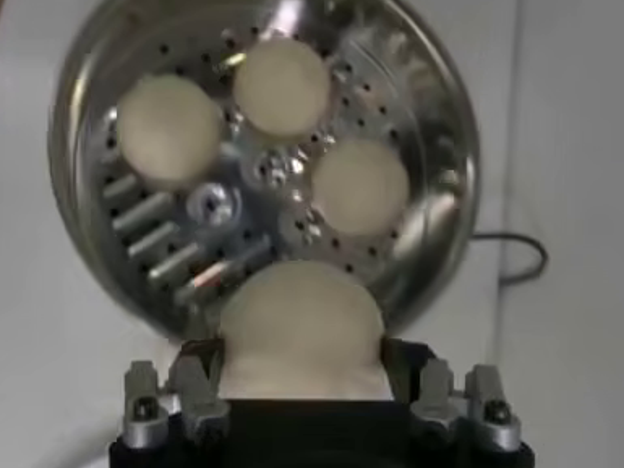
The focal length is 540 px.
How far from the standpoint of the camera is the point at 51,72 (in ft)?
1.75

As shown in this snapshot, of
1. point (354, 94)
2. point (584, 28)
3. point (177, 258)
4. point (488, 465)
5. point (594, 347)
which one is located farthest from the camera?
point (584, 28)

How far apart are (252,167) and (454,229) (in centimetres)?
15.9

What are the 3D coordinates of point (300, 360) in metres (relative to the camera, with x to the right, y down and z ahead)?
(-0.005, 0.051, 0.219)

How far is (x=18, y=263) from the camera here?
0.49 meters

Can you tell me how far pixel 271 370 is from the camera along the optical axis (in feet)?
0.72

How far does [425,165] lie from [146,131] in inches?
8.14

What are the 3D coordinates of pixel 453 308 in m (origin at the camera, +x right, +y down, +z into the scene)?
(0.154, 0.082, 0.604)

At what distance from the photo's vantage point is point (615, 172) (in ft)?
2.26

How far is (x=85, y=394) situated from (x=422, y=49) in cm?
41.8

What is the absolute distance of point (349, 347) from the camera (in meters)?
0.23

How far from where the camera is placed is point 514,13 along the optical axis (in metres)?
0.70

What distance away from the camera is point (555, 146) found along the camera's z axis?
67.5 centimetres

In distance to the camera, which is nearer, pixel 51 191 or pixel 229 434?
pixel 229 434

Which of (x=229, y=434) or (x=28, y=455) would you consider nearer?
(x=229, y=434)

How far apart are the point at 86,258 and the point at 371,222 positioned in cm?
20.7

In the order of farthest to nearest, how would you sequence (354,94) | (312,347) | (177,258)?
(354,94), (177,258), (312,347)

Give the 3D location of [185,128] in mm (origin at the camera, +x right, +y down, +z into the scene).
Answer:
(-89, -74, 370)

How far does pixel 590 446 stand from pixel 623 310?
16.2cm

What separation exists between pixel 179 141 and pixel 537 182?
46.4cm

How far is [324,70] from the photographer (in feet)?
1.35

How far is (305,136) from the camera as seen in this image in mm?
430

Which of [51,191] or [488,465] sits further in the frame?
[51,191]
